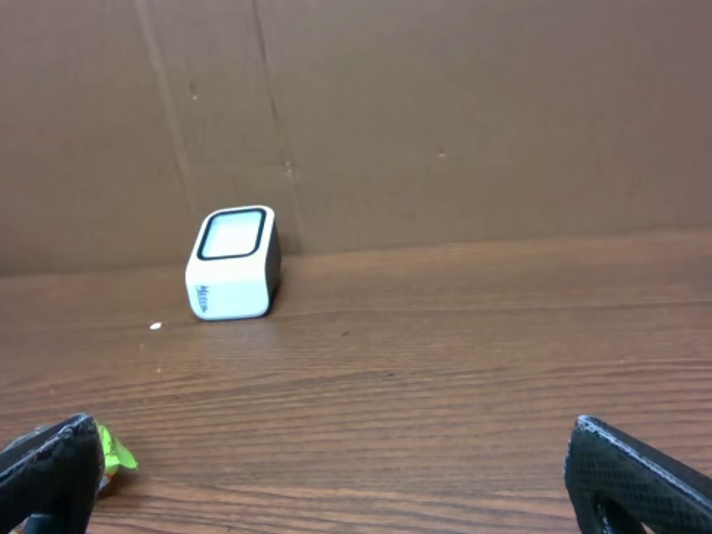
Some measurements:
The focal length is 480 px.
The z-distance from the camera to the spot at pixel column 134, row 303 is 59.0 cm.
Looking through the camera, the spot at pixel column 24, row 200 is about 67.9 cm away.
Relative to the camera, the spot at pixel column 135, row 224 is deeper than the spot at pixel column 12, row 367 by 18.5 cm.
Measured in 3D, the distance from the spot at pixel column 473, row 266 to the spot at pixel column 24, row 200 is 64.3 cm.
